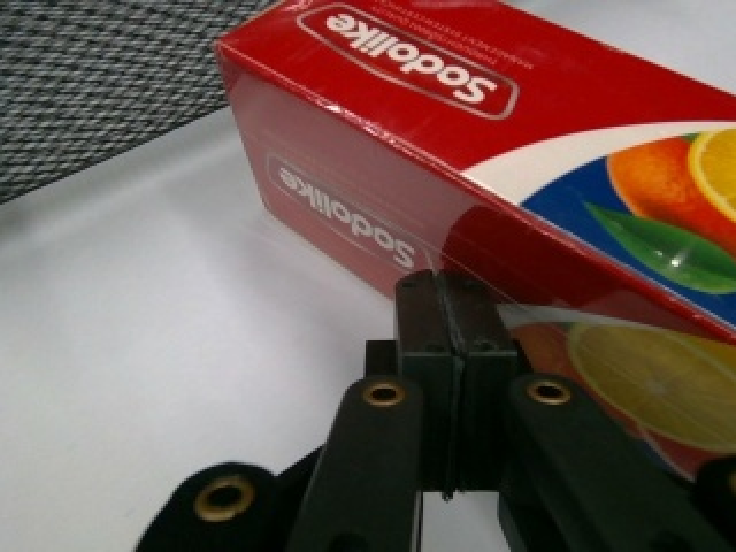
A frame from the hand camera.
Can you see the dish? no
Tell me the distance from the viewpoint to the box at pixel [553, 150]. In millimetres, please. 79 mm
